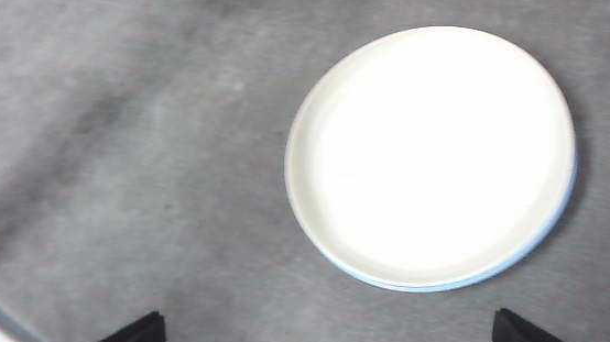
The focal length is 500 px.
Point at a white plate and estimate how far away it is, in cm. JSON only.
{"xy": [432, 145], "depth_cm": 38.9}
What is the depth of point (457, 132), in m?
0.387
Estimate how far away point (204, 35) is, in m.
0.531
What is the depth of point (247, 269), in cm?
40.2
